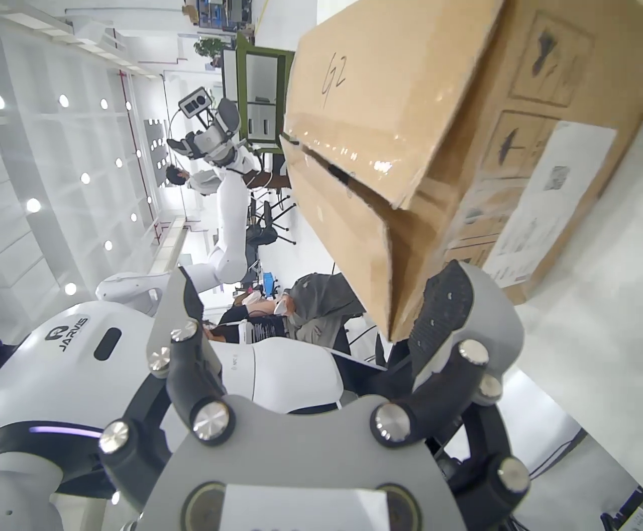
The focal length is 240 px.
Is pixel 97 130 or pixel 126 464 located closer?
pixel 126 464

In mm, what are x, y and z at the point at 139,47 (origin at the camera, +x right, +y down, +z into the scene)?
(-3755, -4456, 4577)

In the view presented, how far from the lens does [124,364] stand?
1.246 ft

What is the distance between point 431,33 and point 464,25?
0.065ft

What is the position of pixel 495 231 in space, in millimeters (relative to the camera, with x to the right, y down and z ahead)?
(115, -17, 149)

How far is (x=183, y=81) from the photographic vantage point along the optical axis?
5015 millimetres

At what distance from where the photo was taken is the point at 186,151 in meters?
0.457

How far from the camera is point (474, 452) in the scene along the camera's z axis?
0.063 meters

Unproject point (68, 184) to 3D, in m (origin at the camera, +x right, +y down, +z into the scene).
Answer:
(-4.282, -1.273, 3.807)

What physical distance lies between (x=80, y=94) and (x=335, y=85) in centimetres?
648.0

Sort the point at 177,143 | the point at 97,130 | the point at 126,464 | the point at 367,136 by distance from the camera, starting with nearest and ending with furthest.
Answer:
1. the point at 126,464
2. the point at 367,136
3. the point at 177,143
4. the point at 97,130

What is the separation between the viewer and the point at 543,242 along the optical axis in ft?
0.588

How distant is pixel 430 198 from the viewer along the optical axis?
13.8cm

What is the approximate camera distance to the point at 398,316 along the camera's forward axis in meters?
0.183

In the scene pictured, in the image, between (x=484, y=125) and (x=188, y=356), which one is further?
(x=484, y=125)

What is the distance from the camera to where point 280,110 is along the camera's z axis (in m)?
1.528

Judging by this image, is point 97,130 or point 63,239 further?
point 97,130

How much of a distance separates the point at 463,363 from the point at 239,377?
482 millimetres

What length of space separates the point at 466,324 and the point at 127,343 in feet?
1.731

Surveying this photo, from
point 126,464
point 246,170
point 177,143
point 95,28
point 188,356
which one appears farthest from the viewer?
point 95,28

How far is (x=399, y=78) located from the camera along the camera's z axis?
0.124 meters

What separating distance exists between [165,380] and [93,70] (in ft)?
23.302

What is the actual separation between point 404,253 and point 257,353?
1.499 ft
